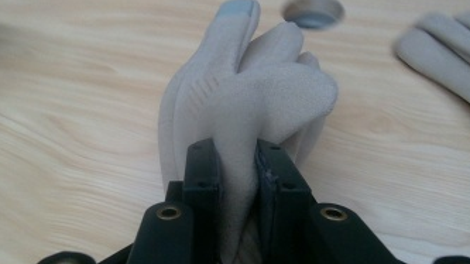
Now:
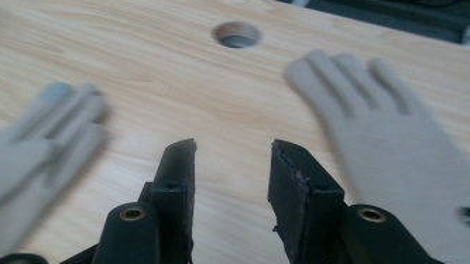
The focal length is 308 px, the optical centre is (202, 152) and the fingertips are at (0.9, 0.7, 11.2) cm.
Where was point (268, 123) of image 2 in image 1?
[397, 123]
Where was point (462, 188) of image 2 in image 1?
out of view
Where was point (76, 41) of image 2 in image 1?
[125, 53]
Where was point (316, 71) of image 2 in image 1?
[442, 42]
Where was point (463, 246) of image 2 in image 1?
out of view
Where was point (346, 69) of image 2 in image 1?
out of view
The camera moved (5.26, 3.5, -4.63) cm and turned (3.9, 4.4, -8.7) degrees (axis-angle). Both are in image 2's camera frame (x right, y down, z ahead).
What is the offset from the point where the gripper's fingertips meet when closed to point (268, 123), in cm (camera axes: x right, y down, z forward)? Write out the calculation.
In image 1: (397, 123)
Lens distortion: small
Without the rotation = (397, 123) rotated by (-3.9, -4.4, 8.7) degrees = (366, 171)
Shift in x = 366 - 268 = 98 px
Pixels from centre = 366 - 202 = 164 px
Depth = (focal length * move right - pixels from centre * move ahead) / shift = (308 * 5.26 - 164 * (-4.63)) / 98 = (1620.08 - (-759.32)) / 98 = 2379.4 / 98 = 24.3 cm
Right of the camera = (x - centre x) * depth / focal length = (268 - 202) * 24.3 / 308 = 5.2 cm
Down from the camera = (y - centre y) * depth / focal length = (123 - 152) * 24.3 / 308 = -2.3 cm
Offset = (right, down, depth) - fingertips = (5.2, -2.3, 24.3) - (0.9, 0.7, 11.2) = (4.3, -3.0, 13.1) cm
Between the fingers? no
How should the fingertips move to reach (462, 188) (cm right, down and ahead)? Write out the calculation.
In image 1: out of view, so can't triangulate
Depth by eye ≈ 19.0 cm
Right of the camera ≈ 16.2 cm
Down from the camera ≈ 2.3 cm
Offset = (right, down, depth) - fingertips = (16.2, 2.3, 19.0) - (0.9, 0.7, 11.2) = (15.3, 1.6, 7.8) cm
Between the fingers? no
